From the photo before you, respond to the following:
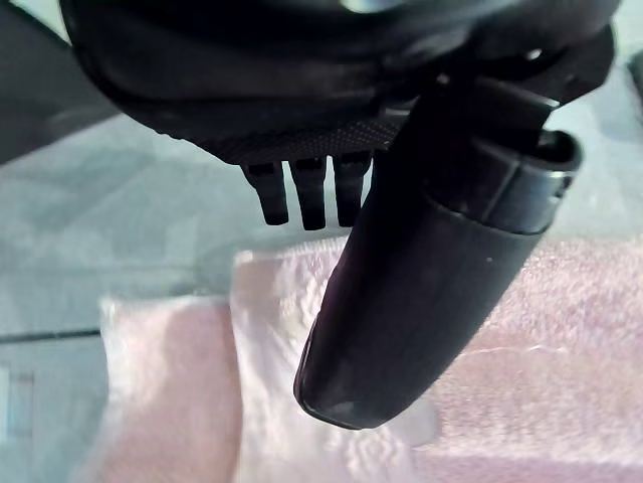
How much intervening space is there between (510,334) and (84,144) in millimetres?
439

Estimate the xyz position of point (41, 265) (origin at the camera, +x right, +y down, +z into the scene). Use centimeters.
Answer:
(-31.3, 1.2, 32.4)

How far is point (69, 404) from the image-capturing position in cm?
27.8

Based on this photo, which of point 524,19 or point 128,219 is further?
point 128,219

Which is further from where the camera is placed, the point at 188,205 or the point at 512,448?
the point at 188,205

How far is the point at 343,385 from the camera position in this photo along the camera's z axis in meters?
0.068

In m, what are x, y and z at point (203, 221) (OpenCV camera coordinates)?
(-0.118, -0.028, 0.272)

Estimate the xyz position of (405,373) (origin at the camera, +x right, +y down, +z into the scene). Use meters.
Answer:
(0.015, 0.025, 0.064)

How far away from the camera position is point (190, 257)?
268 mm

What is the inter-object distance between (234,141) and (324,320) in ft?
0.146

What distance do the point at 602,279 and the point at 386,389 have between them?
4.90 inches

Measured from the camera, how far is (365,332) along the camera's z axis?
6.1cm

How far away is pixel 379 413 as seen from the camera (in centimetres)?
7.2

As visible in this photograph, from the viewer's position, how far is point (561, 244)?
140 mm

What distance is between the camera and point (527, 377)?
134 millimetres

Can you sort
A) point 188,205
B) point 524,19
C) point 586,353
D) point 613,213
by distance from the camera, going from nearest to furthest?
point 524,19, point 586,353, point 613,213, point 188,205

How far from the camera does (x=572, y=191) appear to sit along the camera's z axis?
18.8cm

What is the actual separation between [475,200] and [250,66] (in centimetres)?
4.1

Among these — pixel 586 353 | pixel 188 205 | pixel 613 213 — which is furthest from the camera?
pixel 188 205

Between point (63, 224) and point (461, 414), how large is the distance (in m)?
0.408

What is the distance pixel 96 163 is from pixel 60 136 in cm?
5.3

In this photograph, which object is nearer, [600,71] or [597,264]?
[600,71]

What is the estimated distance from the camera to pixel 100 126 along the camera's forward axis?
1.099ft
